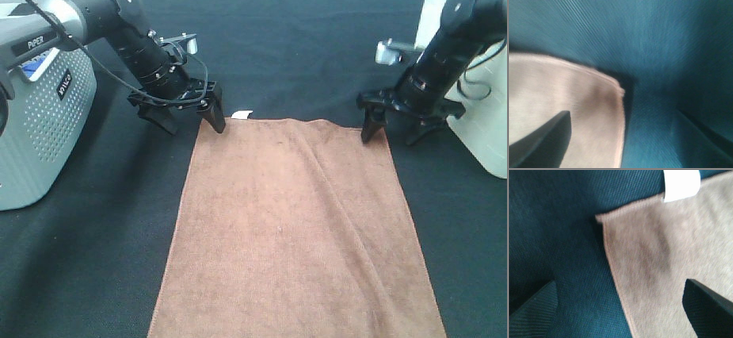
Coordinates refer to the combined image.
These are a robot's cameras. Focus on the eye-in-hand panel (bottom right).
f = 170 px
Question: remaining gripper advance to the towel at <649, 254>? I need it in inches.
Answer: 1.3

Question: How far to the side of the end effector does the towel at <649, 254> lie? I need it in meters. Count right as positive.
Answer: 0.025

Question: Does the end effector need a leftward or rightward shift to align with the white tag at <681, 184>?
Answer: right

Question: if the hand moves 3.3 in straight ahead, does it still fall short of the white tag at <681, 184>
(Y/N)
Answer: N

